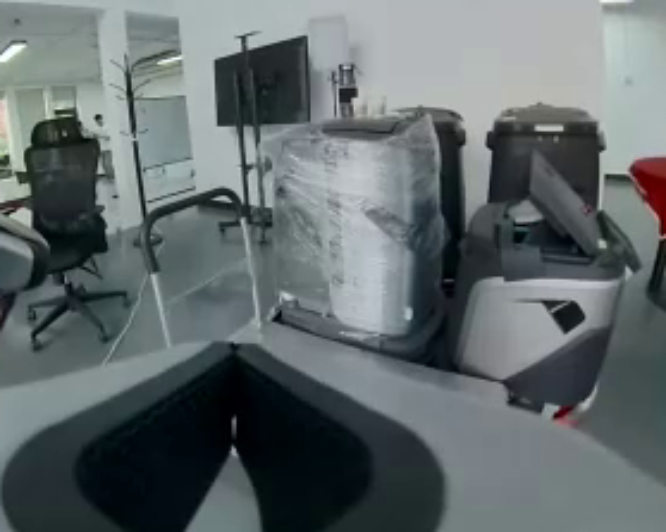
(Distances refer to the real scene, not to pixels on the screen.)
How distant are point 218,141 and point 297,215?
8.586ft

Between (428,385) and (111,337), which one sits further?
(111,337)

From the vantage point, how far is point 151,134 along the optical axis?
3648mm

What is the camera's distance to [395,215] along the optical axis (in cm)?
136.0

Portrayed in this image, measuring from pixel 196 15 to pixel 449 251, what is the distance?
341.9cm

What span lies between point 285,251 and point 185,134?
3322 millimetres

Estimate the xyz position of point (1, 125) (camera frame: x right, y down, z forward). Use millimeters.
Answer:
(-7010, -2682, 5208)

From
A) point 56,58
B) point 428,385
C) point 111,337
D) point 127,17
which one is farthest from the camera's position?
point 56,58

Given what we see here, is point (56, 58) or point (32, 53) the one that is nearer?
point (32, 53)

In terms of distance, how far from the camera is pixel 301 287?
1.624 metres

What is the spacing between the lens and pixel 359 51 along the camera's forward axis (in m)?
2.587

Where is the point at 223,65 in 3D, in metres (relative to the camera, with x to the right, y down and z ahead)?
(-0.955, -1.821, 2.847)

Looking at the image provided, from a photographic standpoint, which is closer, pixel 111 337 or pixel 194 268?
pixel 111 337

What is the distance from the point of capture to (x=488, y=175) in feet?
8.612

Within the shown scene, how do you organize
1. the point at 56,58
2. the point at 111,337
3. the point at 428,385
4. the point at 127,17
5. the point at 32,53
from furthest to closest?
the point at 56,58
the point at 32,53
the point at 127,17
the point at 111,337
the point at 428,385

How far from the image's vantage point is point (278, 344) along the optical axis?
1.559m

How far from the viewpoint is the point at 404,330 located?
4.935ft

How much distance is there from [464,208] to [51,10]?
396.8 cm

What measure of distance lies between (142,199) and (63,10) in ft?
6.955

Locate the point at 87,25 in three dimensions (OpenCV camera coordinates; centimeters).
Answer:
(-299.7, -293.6, 312.1)

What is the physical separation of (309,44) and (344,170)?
1598 millimetres

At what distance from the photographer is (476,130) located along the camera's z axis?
251.5 cm

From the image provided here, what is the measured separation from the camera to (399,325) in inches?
58.94
